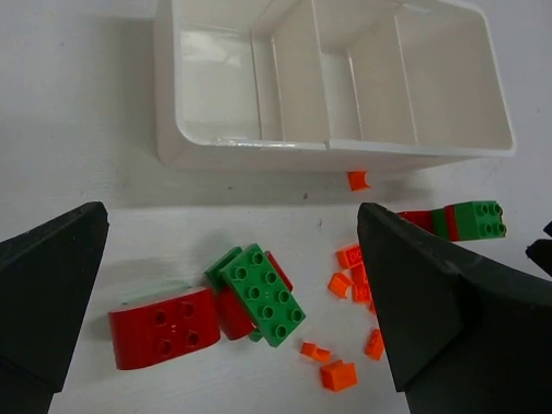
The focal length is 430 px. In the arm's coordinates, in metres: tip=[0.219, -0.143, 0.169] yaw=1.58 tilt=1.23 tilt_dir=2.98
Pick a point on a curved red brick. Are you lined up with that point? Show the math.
Curved red brick: pixel (156, 332)
Going straight down, the gripper lands at: (141, 254)
Offset right in the image: about 0.001 m
Offset up in the image: about -0.047 m
Image right, in the arm's axes = (cos(yaw), sin(yaw)) = (cos(1.58), sin(1.58)) = (-0.009, 1.000)
Image up, in the arm's axes = (-sin(yaw), cos(yaw)) = (-1.000, -0.009)
Move = offset right * image right + offset up * image up = 0.001 * (-0.009, 1.000) + (-0.047) * (-1.000, -0.009) = (0.047, 0.001) m
New position = tip + move = (0.219, -0.143) + (0.047, 0.001) = (0.266, -0.142) m
Length of the move = sqrt(0.047^2 + 0.001^2) = 0.047 m
Lined up (within 0.02 m)? 0.047 >= 0.02, so no
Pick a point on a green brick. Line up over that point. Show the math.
Green brick: pixel (263, 292)
Going straight down, the gripper lands at: (141, 254)
Offset right in the image: about 0.076 m
Offset up in the image: about -0.026 m
Image right, in the arm's axes = (cos(yaw), sin(yaw)) = (cos(1.58), sin(1.58)) = (-0.009, 1.000)
Image up, in the arm's axes = (-sin(yaw), cos(yaw)) = (-1.000, -0.009)
Move = offset right * image right + offset up * image up = 0.076 * (-0.009, 1.000) + (-0.026) * (-1.000, -0.009) = (0.025, 0.076) m
New position = tip + move = (0.219, -0.143) + (0.025, 0.076) = (0.244, -0.067) m
Length of the move = sqrt(0.025^2 + 0.076^2) = 0.080 m
Already lined up (within 0.02 m)? 0.080 >= 0.02, so no
